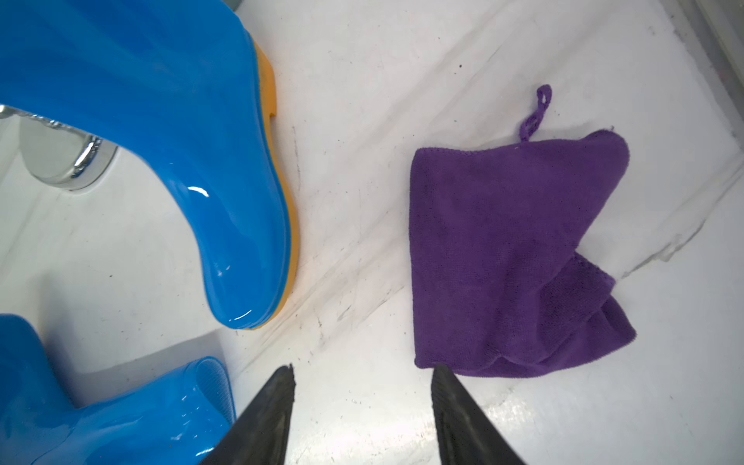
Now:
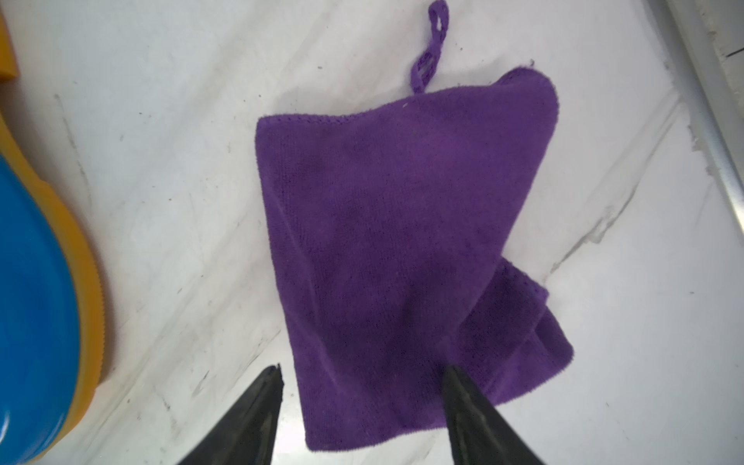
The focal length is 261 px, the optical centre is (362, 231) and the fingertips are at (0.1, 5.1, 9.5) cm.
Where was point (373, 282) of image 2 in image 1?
[487, 250]
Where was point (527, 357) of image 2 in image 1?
[595, 331]
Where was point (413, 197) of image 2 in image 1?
[520, 201]
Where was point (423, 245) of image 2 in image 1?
[525, 229]
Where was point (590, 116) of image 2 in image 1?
[662, 166]
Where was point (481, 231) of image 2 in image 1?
[566, 225]
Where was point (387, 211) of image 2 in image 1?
[501, 208]
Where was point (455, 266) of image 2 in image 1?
[546, 242]
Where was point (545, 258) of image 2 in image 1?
[617, 267]
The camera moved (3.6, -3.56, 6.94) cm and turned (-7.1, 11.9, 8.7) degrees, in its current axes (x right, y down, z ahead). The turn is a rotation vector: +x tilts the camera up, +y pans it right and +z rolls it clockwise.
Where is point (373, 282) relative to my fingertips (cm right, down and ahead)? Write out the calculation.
Same point in image 1: (487, 250)
Lens distortion: small
Corrected for the turn = (487, 250) rotated by (7.1, -11.9, -8.7) degrees = (425, 204)
Shift in y = 204 - 282 = -78 px
Pixels from centre = 204 - 231 = -27 px
Depth = (focal length · move down - pixels from centre · move ahead) / shift = (261 · (-3.56) - (-27) · 6.94) / (-78) = (-929.16 - (-187.38)) / (-78) = -741.78 / (-78) = 9.5 cm
Right of the camera ≈ 0.4 cm
Down from the camera ≈ 1.7 cm
Offset = (right, down, depth) - fingertips = (0.4, 1.7, 9.5) - (0.1, 5.1, 9.5) = (0.3, -3.4, 0.0) cm
Is that point where the fingertips would close? no
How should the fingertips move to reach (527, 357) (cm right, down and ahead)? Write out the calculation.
Same point in image 1: (595, 331)
Lens distortion: small
Corrected for the turn = (595, 331) rotated by (7.1, -11.9, -8.7) degrees = (515, 258)
Shift in y = 258 - 357 = -99 px
Pixels from centre = 258 - 231 = 27 px
Depth = (focal length · move down - pixels from centre · move ahead) / shift = (261 · (-3.56) - 27 · 6.94) / (-99) = (-929.16 - 187.38) / (-99) = -1116.54 / (-99) = 11.3 cm
Right of the camera ≈ 7.2 cm
Down from the camera ≈ 5.1 cm
Offset = (right, down, depth) - fingertips = (7.2, 5.1, 11.3) - (0.1, 5.1, 9.5) = (7.1, 0.0, 1.8) cm
Is that point where the fingertips would close? no
